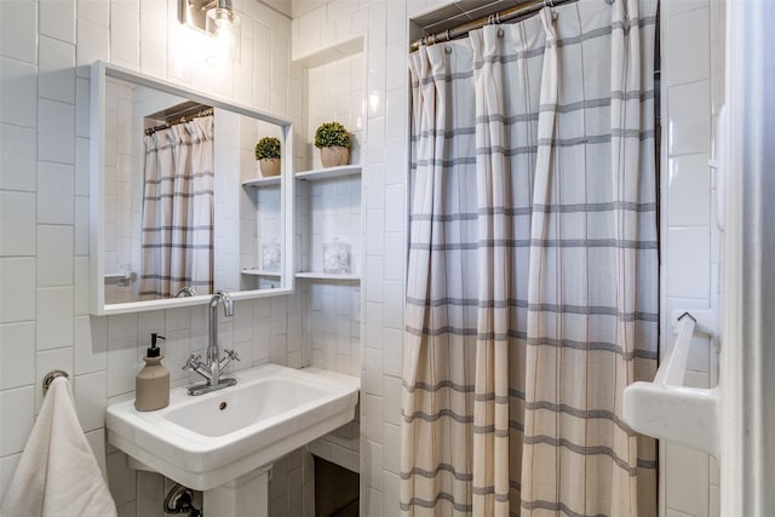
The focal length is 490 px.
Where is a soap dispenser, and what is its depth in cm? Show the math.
Location: (151, 380)
Opposite edges: (149, 411), (156, 333)
Span in pixels = sqrt((156 - 149)^2 + (411 - 333)^2) = 78 px
Real span: about 17.1 cm
Depth = focal length * real span / span in pixels = 490 * 17.1 / 78 = 107.4 cm
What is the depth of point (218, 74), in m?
1.29
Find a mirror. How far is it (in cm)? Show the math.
Location: (182, 197)
Opposite edges: (131, 72), (233, 297)
Span in pixels = sqrt((233 - 131)^2 + (297 - 72)^2) = 247 px
Real span: about 60.5 cm
Depth = focal length * real span / span in pixels = 490 * 60.5 / 247 = 120.0 cm
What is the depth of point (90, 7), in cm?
104.0
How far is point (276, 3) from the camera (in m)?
1.44
